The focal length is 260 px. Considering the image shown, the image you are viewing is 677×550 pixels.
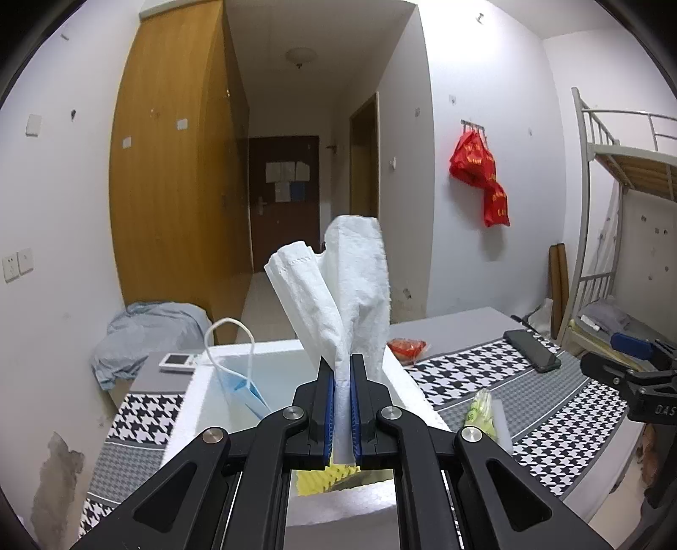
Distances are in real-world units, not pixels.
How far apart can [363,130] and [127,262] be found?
7.777 feet

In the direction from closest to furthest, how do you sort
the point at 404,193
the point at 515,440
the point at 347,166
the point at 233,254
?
the point at 515,440 → the point at 404,193 → the point at 233,254 → the point at 347,166

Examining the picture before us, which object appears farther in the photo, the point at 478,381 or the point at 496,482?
the point at 478,381

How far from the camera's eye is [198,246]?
1216 millimetres

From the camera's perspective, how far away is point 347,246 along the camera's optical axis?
5.65 inches

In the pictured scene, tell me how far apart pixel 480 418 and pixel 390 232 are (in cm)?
180.4

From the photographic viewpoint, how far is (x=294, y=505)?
0.09m

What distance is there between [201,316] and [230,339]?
566mm

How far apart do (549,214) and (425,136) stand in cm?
134.6

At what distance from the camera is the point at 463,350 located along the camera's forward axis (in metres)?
0.51

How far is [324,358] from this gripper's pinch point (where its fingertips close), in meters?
0.02

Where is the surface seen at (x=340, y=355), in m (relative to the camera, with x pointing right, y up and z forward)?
(0.000, -0.027, 0.112)

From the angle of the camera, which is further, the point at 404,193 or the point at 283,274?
the point at 404,193

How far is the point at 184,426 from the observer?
0.442ft

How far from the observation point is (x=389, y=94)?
1.58 metres

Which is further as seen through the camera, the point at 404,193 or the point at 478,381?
the point at 404,193

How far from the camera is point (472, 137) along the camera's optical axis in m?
1.19

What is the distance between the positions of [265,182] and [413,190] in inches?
104.21

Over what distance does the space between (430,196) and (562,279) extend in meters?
1.60

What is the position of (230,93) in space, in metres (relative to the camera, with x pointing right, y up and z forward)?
(-0.948, 1.734, 1.595)

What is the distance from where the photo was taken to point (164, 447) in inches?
10.22

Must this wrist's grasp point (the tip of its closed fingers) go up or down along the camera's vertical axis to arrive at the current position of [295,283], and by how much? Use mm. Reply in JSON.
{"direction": "up", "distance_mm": 40}

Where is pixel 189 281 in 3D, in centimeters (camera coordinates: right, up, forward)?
(-82.8, 7.4, 126.3)

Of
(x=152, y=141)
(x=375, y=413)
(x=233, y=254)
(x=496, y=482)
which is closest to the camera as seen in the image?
(x=496, y=482)

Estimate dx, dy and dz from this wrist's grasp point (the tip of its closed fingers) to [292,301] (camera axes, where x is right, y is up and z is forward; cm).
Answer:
(-2.5, 3.1, 0.2)

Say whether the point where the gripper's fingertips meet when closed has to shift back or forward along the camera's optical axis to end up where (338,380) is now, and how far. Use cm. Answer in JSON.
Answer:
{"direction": "back", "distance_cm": 2.6}

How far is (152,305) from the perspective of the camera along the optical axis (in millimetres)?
1208
